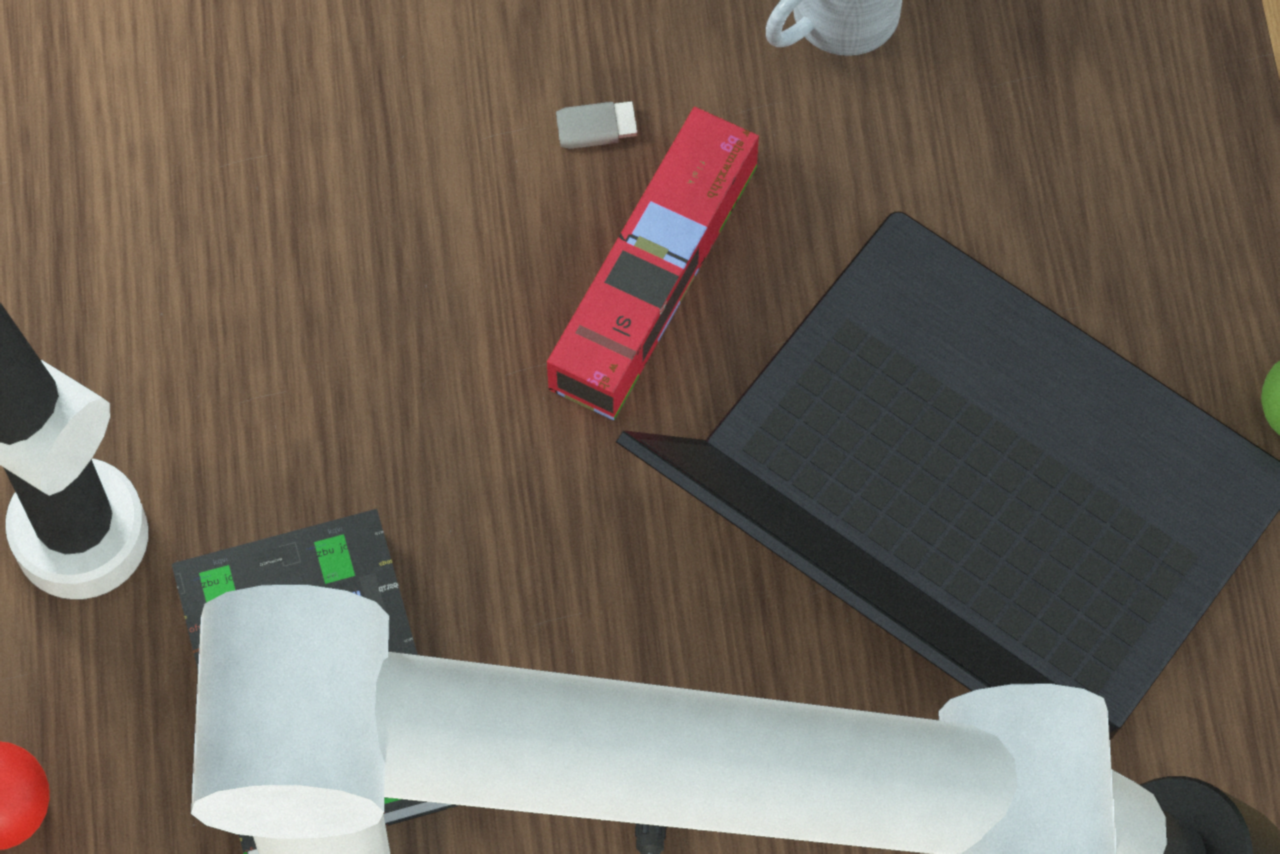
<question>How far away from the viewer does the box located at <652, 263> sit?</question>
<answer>About 6.5 feet</answer>
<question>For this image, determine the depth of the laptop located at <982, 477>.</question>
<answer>About 6.4 feet</answer>
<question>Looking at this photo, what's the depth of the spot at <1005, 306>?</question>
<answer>About 6.5 feet</answer>
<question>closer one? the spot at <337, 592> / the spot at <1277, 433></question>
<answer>The spot at <337, 592></answer>
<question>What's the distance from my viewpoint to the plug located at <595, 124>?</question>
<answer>About 6.7 feet</answer>
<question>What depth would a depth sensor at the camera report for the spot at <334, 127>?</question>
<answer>About 6.7 feet</answer>
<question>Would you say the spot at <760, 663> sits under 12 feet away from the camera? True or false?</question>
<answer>True</answer>
